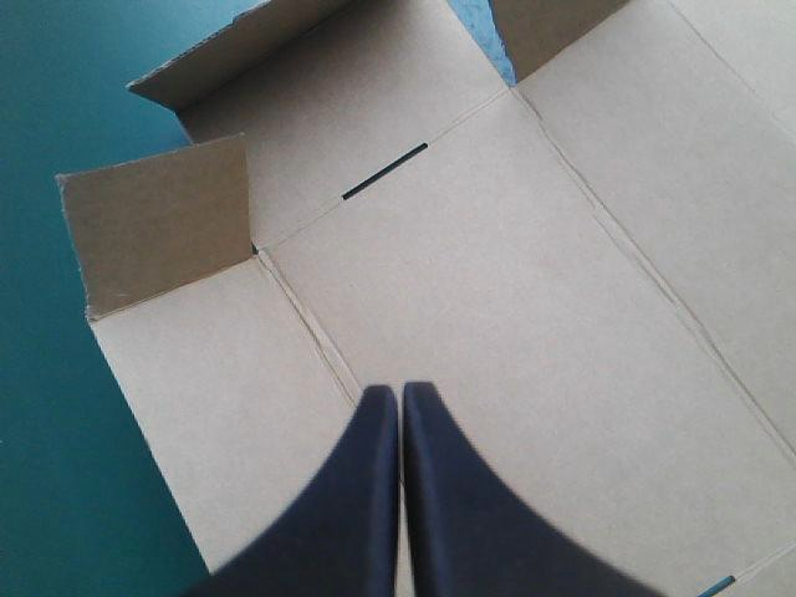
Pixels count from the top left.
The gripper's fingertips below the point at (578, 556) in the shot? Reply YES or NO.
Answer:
NO
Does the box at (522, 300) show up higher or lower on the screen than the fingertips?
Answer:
higher
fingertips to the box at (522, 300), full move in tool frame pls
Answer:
right by 0.072 m, down by 0.065 m and forward by 0.210 m
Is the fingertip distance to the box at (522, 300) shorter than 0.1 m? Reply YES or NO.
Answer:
NO
